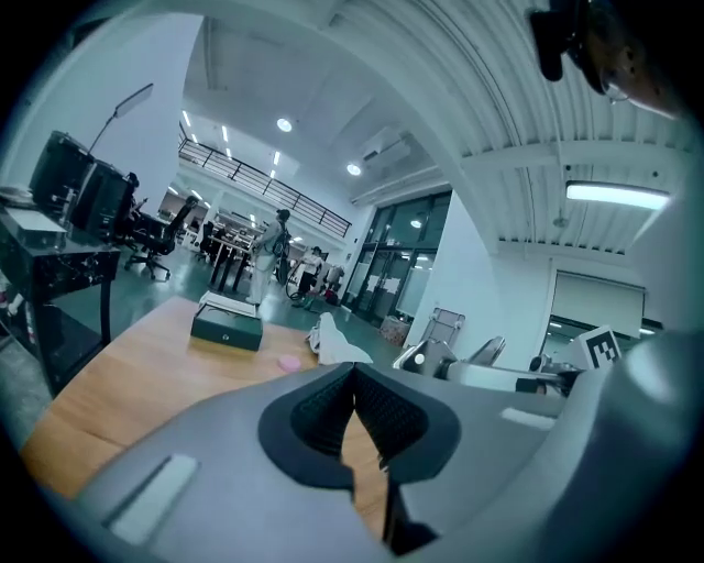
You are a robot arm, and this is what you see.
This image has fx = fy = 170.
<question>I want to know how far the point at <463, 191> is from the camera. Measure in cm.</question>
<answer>157 centimetres.</answer>
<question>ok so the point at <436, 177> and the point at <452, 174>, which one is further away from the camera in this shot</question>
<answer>The point at <436, 177>.</answer>
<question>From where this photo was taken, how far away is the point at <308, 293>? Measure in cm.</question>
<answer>361 centimetres.</answer>
